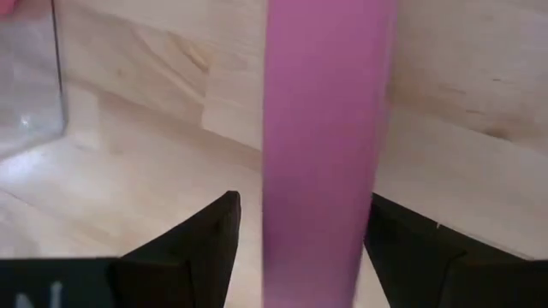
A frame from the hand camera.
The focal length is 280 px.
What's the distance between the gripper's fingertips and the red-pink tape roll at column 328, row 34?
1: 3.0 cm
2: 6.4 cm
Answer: 2
